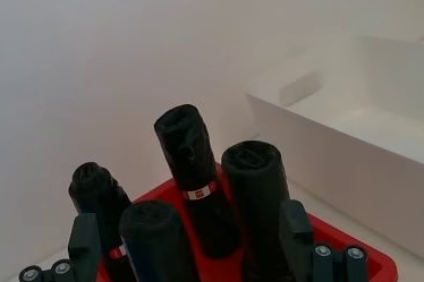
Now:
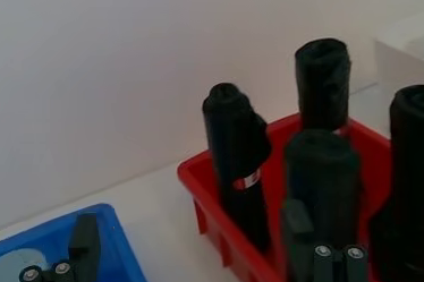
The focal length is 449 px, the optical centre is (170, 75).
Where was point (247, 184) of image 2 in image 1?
[123, 252]
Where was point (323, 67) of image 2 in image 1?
[179, 132]
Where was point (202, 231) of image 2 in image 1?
out of view
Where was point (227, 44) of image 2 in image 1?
[117, 116]
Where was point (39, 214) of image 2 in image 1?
out of view
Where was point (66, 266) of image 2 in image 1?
on the gripper
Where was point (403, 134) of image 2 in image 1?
[232, 188]
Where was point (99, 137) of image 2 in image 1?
[5, 225]
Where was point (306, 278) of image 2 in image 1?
on the gripper
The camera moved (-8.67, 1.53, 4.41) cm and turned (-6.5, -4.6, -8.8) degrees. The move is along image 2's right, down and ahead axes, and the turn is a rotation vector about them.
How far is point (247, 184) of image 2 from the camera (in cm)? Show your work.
In image 1: (123, 252)
Lens distortion: small
Without the rotation = (123, 252) rotated by (6.5, 4.6, 8.8) degrees = (139, 189)
Shift in x = 139 − 247 = -108 px
Pixels from centre = 139 − 170 = -31 px
Depth = (focal length × move right − pixels from centre × move ahead) ÷ shift = (449 × (-8.67) − (-31) × 4.41) ÷ (-108) = (-3892.83 − (-136.71)) ÷ (-108) = -3756.12 ÷ (-108) = 34.8 cm
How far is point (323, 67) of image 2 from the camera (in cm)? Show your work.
In image 1: (179, 132)
Lens distortion: small
Without the rotation = (179, 132) rotated by (6.5, 4.6, 8.8) degrees = (210, 85)
Shift in x = 210 − 323 = -113 px
Pixels from centre = 210 − 170 = 40 px
Depth = (focal length × move right − pixels from centre × move ahead) ÷ shift = (449 × (-8.67) − 40 × 4.41) ÷ (-113) = (-3892.83 − 176.4) ÷ (-113) = -4069.23 ÷ (-113) = 36.0 cm
